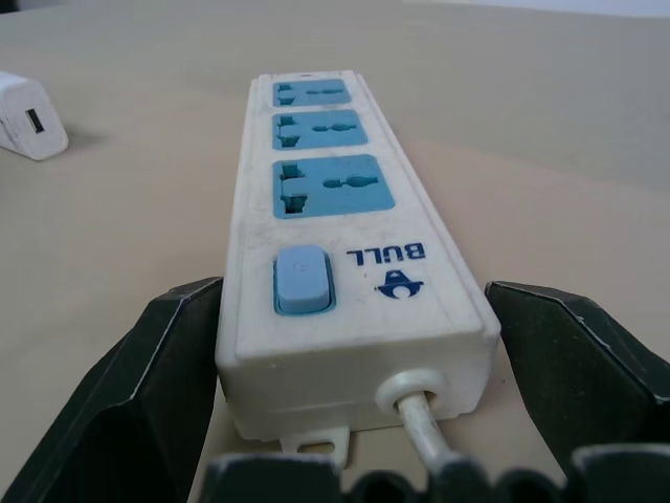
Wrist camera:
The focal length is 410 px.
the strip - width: 58 millimetres.
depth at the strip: 101 millimetres.
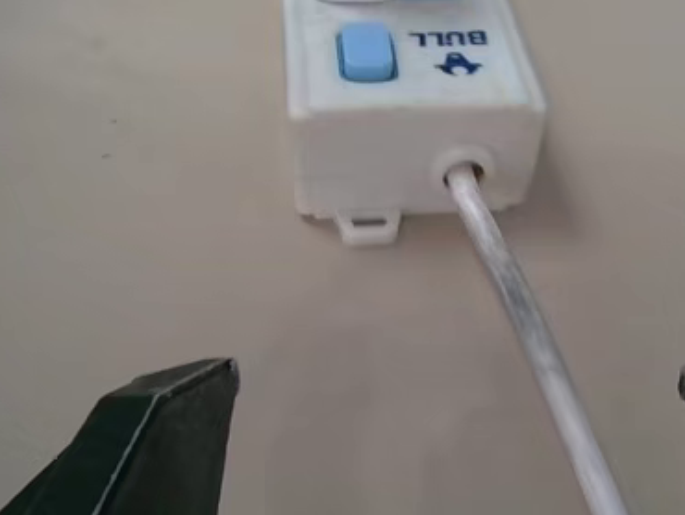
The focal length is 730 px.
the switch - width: 14 millimetres.
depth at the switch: 173 millimetres.
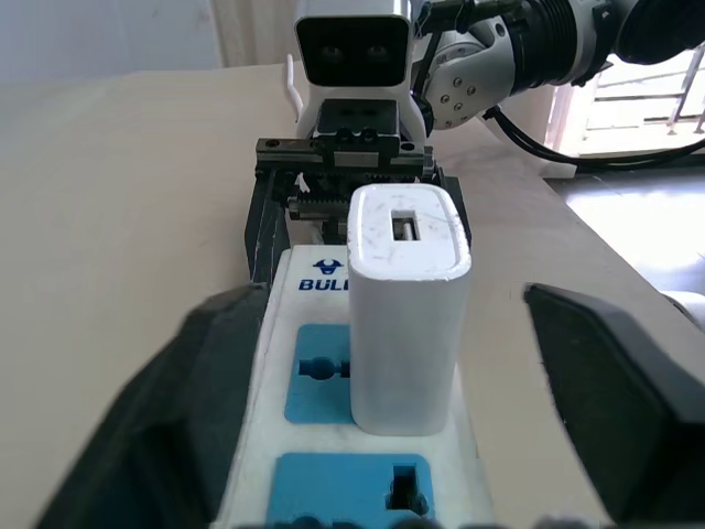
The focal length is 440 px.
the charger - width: 21 millimetres.
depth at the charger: 81 millimetres.
